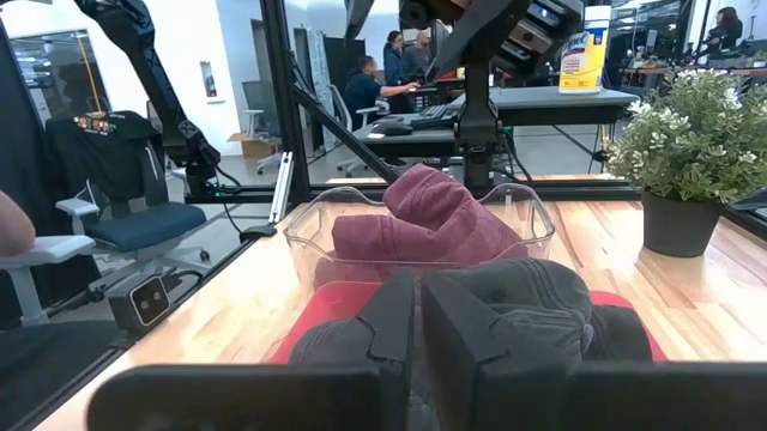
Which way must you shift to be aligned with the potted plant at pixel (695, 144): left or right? right
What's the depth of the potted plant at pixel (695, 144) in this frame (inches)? about 15.7 inches
